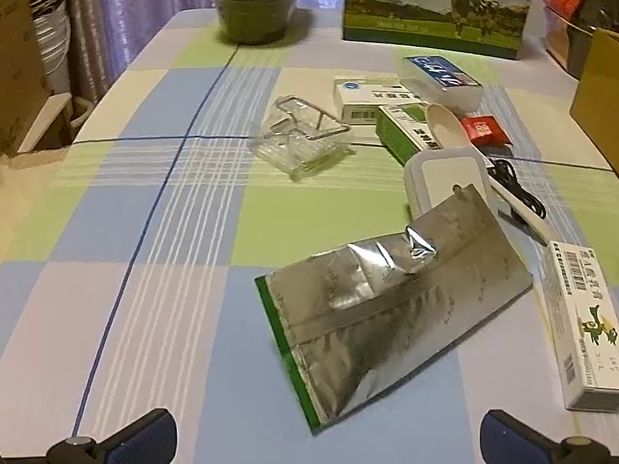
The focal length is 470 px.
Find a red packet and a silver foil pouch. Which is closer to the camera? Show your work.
Red packet: at (485, 130), depth ~ 42.4 cm
Silver foil pouch: at (360, 313), depth ~ 23.9 cm
Comparison: 23.9 < 42.4
Closer to the camera: silver foil pouch
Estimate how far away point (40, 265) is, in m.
0.305
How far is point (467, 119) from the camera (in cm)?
43.1
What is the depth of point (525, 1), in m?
0.535
